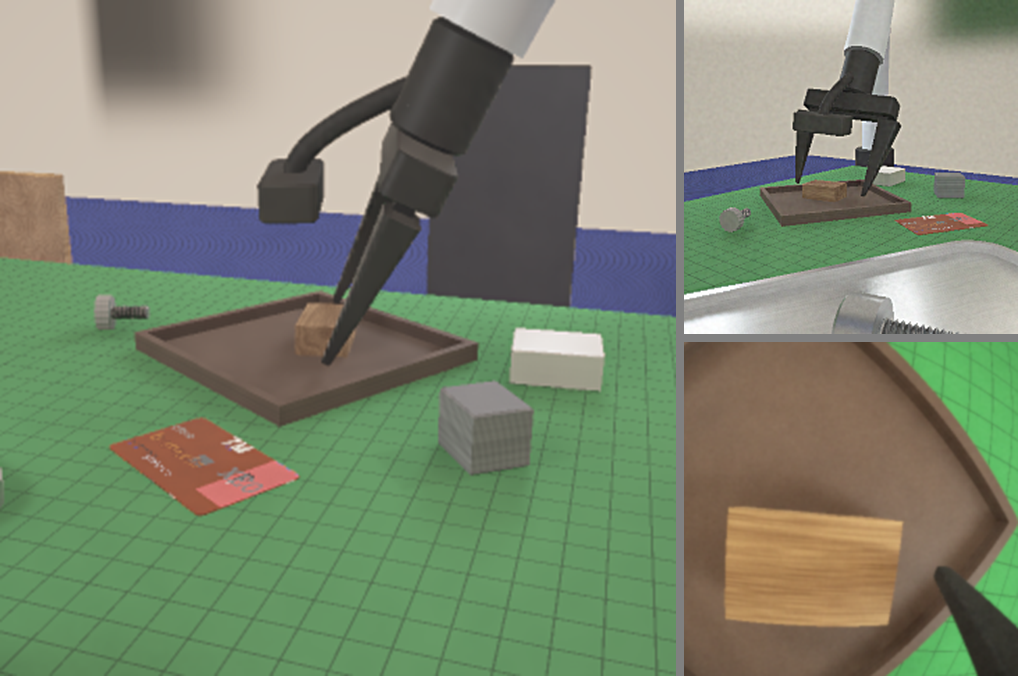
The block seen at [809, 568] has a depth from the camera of 2.6 inches.
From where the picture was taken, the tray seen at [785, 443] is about 3.3 inches away.
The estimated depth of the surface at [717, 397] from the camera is 3.0 inches.
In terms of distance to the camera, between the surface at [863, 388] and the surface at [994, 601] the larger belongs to the surface at [994, 601].
